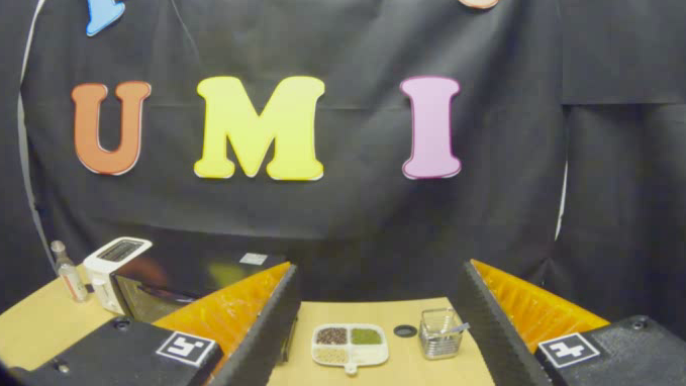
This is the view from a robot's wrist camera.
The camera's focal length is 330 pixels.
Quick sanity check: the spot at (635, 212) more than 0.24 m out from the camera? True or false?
True.
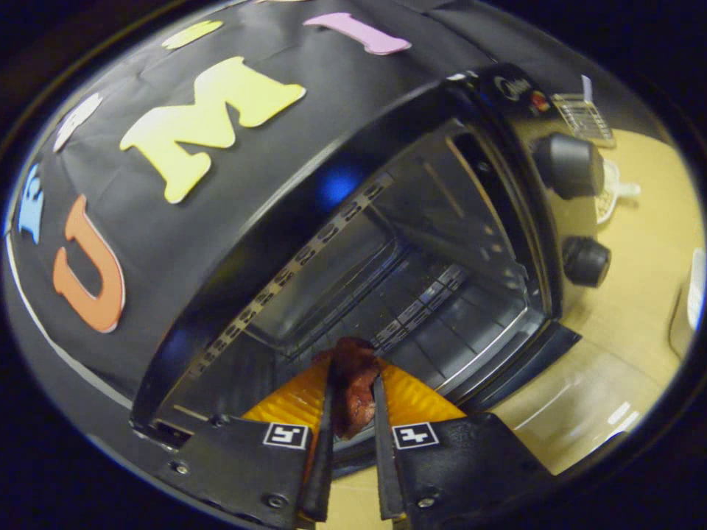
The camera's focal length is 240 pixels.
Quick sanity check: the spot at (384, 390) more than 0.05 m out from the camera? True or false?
True.
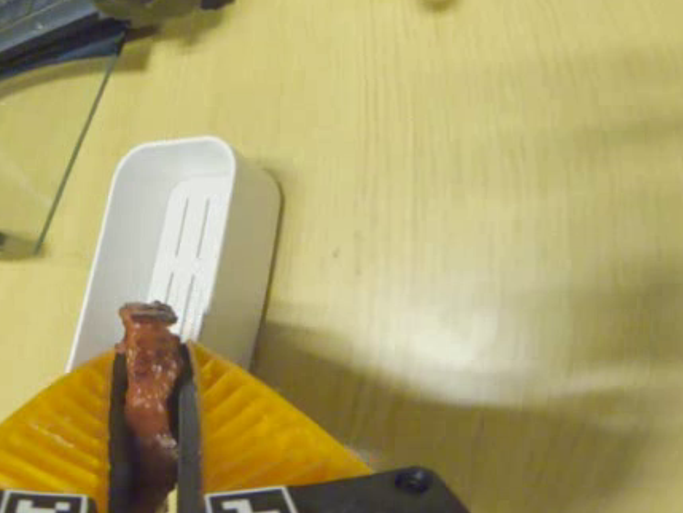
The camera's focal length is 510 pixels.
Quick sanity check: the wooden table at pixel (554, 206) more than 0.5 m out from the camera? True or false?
False.
